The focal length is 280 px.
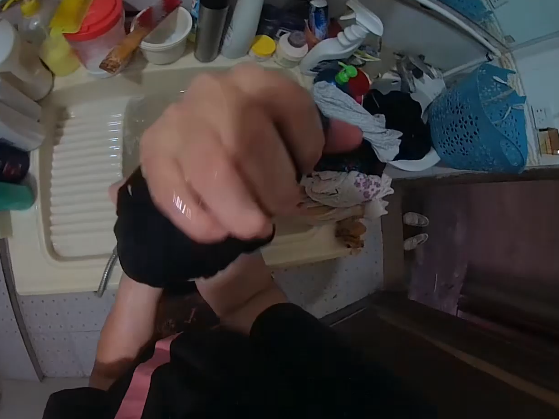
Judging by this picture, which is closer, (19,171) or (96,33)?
(96,33)

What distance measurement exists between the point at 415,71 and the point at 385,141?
0.434 meters

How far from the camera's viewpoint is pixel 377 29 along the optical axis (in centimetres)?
40.6

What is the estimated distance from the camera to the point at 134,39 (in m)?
0.394

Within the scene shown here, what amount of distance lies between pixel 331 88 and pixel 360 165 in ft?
0.661

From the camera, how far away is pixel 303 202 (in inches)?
22.68

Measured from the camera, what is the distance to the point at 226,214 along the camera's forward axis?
115 millimetres

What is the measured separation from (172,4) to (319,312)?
1.445 metres

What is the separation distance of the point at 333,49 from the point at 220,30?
22.7 cm

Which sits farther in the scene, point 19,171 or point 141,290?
point 19,171

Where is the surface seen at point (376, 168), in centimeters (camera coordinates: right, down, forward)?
(25.6, -10.9, 69.5)

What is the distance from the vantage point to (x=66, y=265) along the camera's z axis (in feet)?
1.448

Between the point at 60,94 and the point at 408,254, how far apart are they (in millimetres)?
1893

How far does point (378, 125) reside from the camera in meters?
0.554

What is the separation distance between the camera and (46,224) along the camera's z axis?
1.436 ft

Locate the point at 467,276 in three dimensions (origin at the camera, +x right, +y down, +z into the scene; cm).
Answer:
(157.5, 51.7, 187.4)

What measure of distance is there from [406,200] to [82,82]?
1.701 meters

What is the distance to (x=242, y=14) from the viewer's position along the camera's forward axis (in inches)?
16.42

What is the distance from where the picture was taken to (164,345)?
286 millimetres

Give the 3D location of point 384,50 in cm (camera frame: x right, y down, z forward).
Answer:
(33.5, -48.2, 71.0)
